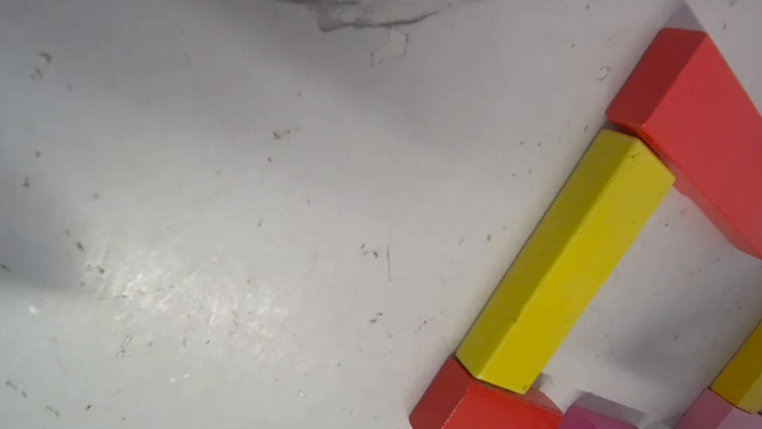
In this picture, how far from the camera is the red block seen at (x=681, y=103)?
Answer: Around 15.6 cm.
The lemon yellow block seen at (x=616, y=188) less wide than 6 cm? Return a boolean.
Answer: True
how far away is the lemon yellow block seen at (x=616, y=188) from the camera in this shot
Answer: It's roughly 16.2 cm from the lens.
